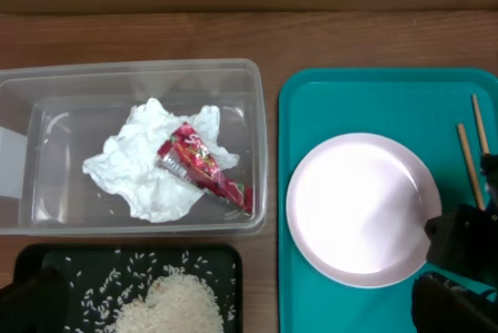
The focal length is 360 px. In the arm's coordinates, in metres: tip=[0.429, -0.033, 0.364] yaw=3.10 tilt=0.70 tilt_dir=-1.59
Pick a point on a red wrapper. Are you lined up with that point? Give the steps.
Red wrapper: at (188, 160)
Where the gripper would land if lowered straight down: (245, 255)
Error right in the picture: about -0.069 m
Error up in the picture: about 0.107 m
Picture right, in the arm's axes = (cos(yaw), sin(yaw)) = (cos(3.10), sin(3.10)) = (-0.999, 0.042)
Picture up, in the arm's axes = (-sin(yaw), cos(yaw)) = (-0.042, -0.999)
Move = error right * picture right + error up * picture up = -0.069 * (-0.999, 0.042) + 0.107 * (-0.042, -0.999) = (0.064, -0.110) m
Target = tip + move = (0.429, -0.033) + (0.064, -0.110) = (0.493, -0.143) m
Distance to move = sqrt(0.064^2 + (-0.110)^2) = 0.127 m
Lined up (within 0.02 m)? 0.127 >= 0.02, so no
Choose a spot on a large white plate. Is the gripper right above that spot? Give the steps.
Large white plate: at (364, 201)
Where the gripper would land if lowered straight down: (245, 255)
Error right in the picture: about 0.149 m
Error up in the picture: about 0.068 m
Picture right, in the arm's axes = (cos(yaw), sin(yaw)) = (cos(3.10), sin(3.10)) = (-0.999, 0.042)
Picture up, in the arm's axes = (-sin(yaw), cos(yaw)) = (-0.042, -0.999)
Move = error right * picture right + error up * picture up = 0.149 * (-0.999, 0.042) + 0.068 * (-0.042, -0.999) = (-0.152, -0.062) m
Target = tip + move = (0.429, -0.033) + (-0.152, -0.062) = (0.277, -0.095) m
Distance to move = sqrt((-0.152)^2 + (-0.062)^2) = 0.164 m
Lined up (within 0.02 m)? 0.164 >= 0.02, so no
